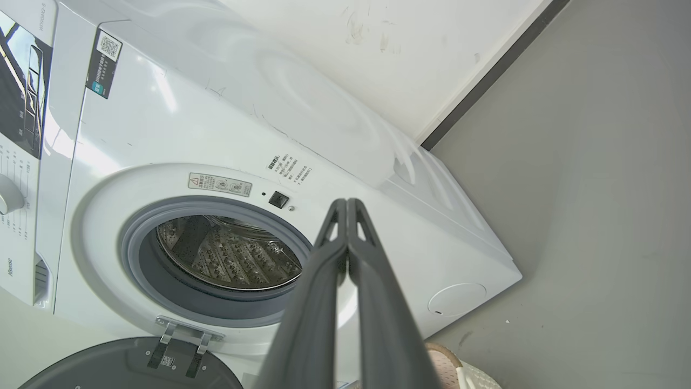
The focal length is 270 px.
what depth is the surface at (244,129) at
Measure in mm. The surface at (244,129) sits about 301 mm away.
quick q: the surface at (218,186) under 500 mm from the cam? yes
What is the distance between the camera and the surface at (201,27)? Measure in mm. The surface at (201,27) sits about 405 mm away.
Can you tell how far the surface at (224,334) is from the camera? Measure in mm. It's about 581 mm away.
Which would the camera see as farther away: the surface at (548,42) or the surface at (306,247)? The surface at (548,42) sits farther back.
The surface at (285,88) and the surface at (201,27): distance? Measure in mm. About 154 mm, straight-line.
